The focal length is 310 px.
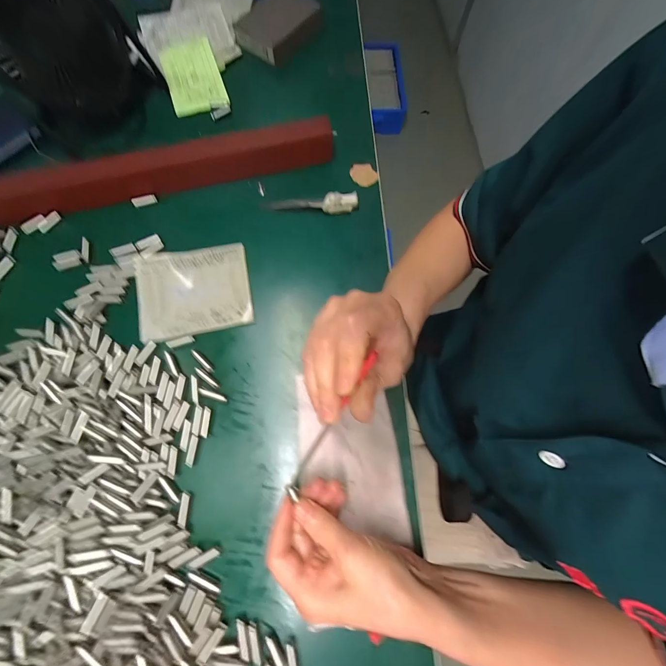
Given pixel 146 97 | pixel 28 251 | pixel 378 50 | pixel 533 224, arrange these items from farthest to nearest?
pixel 378 50, pixel 146 97, pixel 28 251, pixel 533 224

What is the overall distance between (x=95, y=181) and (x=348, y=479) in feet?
1.259

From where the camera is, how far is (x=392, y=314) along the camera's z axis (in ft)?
0.599

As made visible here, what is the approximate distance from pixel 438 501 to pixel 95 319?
1.417 feet

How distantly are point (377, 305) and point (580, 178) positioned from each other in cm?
13.5

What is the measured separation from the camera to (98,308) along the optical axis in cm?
30.1

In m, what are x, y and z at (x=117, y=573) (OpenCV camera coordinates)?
(-0.165, 0.184, 0.235)

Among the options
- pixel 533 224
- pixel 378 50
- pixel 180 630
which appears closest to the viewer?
pixel 533 224

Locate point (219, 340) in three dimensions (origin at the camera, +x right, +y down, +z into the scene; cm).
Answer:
(-11.0, 0.8, 30.1)

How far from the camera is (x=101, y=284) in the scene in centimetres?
30.7

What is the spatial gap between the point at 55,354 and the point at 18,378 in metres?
0.039

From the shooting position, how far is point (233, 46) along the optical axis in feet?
1.317

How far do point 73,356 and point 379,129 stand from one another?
1.471 meters

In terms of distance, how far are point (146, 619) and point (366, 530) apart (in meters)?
0.173

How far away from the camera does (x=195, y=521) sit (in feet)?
0.838

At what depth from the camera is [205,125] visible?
1.302 ft

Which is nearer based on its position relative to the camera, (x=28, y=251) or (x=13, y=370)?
(x=13, y=370)

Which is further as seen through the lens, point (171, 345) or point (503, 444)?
point (171, 345)

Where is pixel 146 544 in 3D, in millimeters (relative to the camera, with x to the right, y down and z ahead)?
(-147, 166, 242)

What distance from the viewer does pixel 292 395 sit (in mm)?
287

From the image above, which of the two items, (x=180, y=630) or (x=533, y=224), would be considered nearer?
(x=533, y=224)

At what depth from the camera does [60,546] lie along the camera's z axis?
0.769 feet

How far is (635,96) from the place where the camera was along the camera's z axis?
15.6cm
